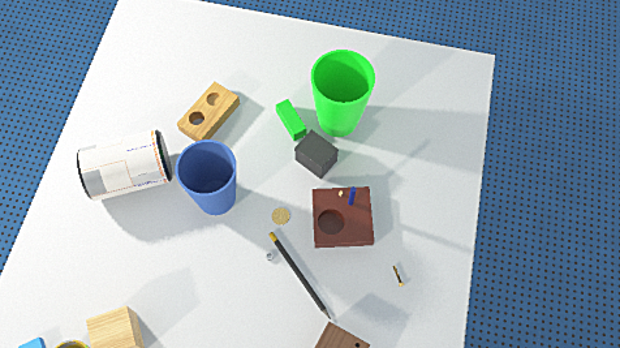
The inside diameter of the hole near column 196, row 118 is 22 mm.
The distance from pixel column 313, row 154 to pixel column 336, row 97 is 109 mm.
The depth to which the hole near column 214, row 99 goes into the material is 7 mm.
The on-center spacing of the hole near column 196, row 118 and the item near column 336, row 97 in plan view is 203 mm.
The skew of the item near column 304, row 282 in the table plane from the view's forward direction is 37 degrees.
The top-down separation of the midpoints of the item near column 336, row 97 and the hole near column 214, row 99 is 181 mm.
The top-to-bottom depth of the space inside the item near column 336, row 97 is 119 mm.
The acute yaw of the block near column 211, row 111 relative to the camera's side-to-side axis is 55 degrees.
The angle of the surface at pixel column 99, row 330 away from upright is 90 degrees.
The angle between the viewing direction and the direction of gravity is 23 degrees.
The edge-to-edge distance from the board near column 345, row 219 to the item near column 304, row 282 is 34 mm.
